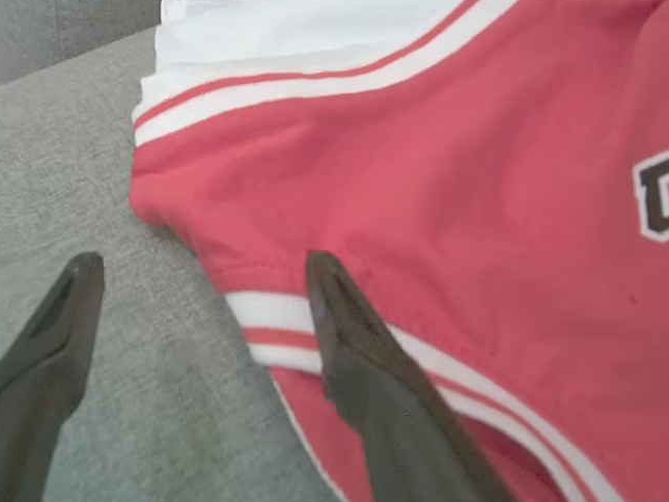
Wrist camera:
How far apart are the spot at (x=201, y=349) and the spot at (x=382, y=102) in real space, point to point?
Roughly 103mm.

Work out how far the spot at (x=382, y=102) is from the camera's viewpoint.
Roughly 177mm.

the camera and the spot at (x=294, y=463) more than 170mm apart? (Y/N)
N.

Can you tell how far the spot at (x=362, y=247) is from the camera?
Roughly 151mm.

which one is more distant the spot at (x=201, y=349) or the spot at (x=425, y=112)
The spot at (x=425, y=112).

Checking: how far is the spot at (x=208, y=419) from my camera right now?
Roughly 122mm.

